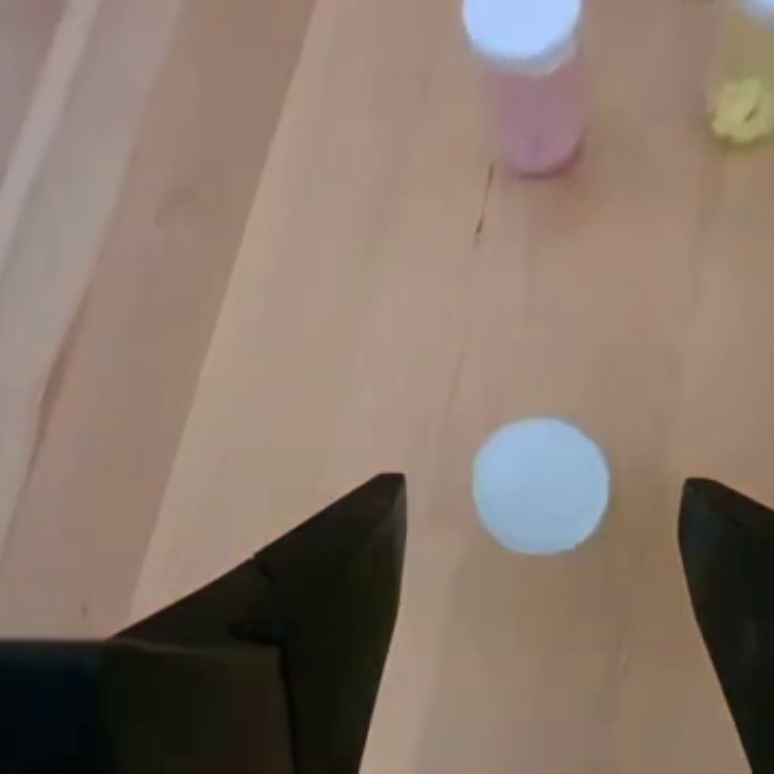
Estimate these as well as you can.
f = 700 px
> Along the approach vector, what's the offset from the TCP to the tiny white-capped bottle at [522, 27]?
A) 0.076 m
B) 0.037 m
A) 0.076 m
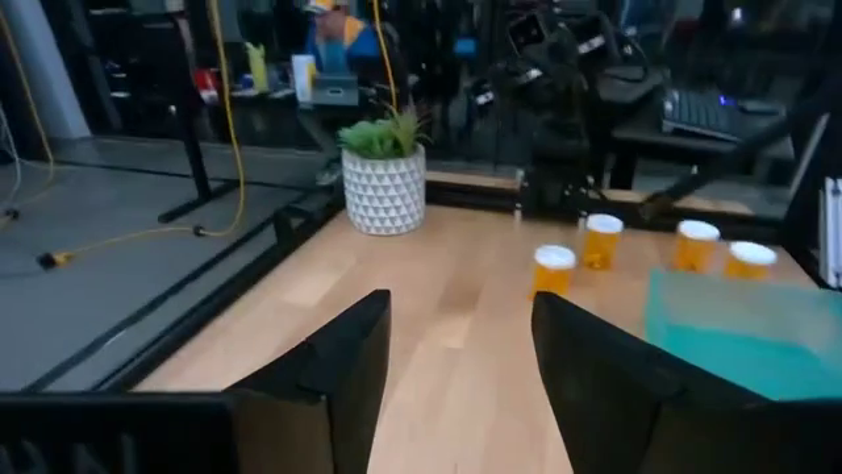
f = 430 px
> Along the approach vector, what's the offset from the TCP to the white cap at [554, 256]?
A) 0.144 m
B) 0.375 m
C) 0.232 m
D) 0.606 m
B) 0.375 m
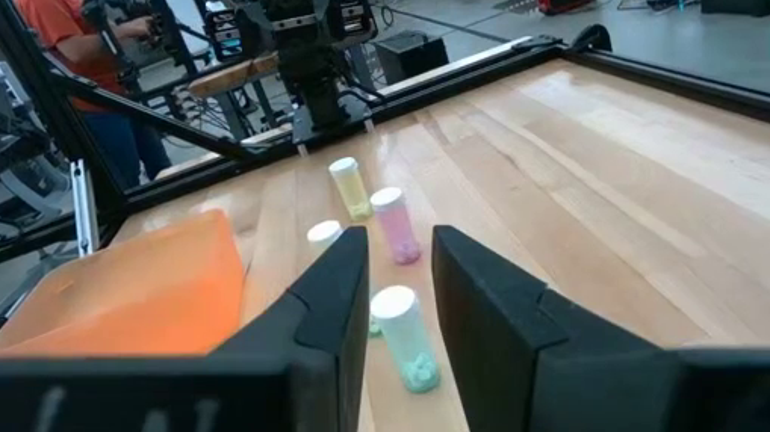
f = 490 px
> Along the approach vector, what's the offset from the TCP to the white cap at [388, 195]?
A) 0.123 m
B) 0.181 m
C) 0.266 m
C) 0.266 m
